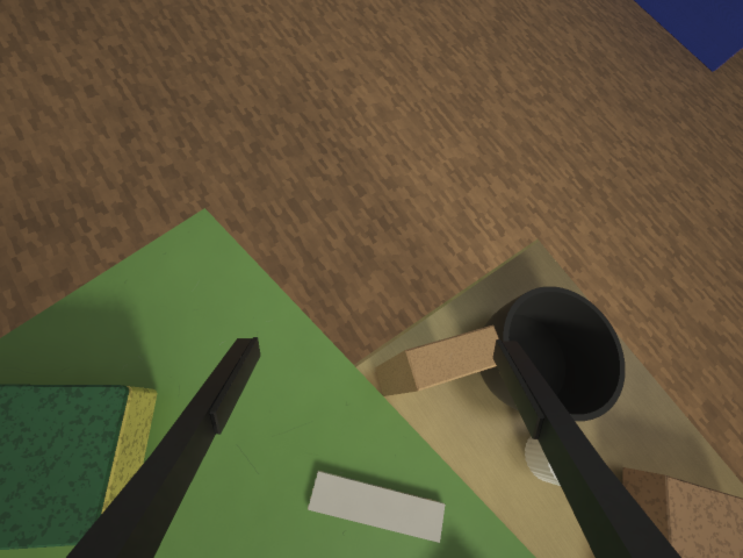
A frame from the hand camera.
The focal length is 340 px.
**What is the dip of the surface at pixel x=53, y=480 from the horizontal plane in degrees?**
0 deg

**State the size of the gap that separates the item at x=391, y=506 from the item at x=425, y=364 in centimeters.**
4.6 cm

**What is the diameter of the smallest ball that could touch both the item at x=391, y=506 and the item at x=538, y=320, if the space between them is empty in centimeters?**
6.7 cm

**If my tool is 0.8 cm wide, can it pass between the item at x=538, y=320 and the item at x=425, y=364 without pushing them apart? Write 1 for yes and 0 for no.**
1

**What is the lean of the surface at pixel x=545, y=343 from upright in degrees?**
90 deg

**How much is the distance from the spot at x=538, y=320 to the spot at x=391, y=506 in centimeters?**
15.2 cm

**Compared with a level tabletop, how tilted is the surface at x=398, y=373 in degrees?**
90 deg

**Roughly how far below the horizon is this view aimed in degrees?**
67 deg

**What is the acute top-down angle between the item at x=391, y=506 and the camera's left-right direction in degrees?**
14 deg

